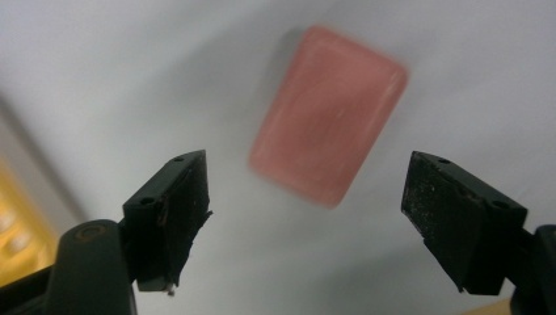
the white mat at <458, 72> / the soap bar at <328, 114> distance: 0.075 meters.
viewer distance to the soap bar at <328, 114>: 0.131 meters.
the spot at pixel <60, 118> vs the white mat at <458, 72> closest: The white mat at <458, 72>.
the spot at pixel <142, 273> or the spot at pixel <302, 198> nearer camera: The spot at pixel <142, 273>.
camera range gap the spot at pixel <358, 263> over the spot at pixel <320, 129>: 0.044 meters.
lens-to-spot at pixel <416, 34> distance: 0.144 meters.
